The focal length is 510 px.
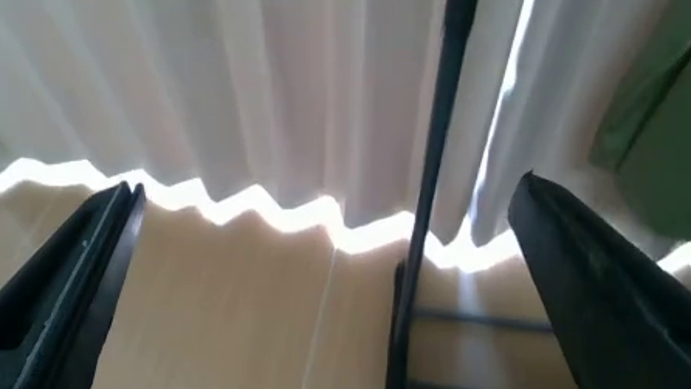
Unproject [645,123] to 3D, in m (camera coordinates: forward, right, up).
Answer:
(0.614, 0.340, 0.081)

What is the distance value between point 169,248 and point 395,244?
1.791 ft

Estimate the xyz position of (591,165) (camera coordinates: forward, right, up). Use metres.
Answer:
(0.786, 0.360, 0.043)

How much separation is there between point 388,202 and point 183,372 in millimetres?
565

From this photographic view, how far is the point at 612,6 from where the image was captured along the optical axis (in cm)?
63.0

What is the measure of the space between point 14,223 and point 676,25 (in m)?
1.436

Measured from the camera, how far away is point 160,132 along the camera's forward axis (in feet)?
3.406

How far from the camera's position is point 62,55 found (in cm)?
90.4

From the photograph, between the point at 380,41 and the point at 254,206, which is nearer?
the point at 380,41

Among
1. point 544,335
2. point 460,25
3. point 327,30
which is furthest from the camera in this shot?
point 544,335

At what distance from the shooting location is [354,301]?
109.5cm

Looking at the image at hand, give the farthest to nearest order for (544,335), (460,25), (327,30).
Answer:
(544,335) → (327,30) → (460,25)

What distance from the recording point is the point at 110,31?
0.840 metres

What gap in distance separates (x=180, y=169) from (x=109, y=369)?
470 millimetres

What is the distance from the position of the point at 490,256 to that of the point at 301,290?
41.9cm

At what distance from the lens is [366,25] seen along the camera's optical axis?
75.1 cm

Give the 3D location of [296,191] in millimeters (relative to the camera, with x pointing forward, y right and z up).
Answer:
(1122, -111, 7)

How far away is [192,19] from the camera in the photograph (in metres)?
0.797

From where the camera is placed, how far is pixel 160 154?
110.2cm

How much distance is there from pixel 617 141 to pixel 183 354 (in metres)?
0.879

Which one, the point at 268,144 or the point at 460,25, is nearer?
the point at 460,25

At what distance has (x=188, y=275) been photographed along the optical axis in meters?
1.145

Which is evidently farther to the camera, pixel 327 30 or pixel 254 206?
pixel 254 206
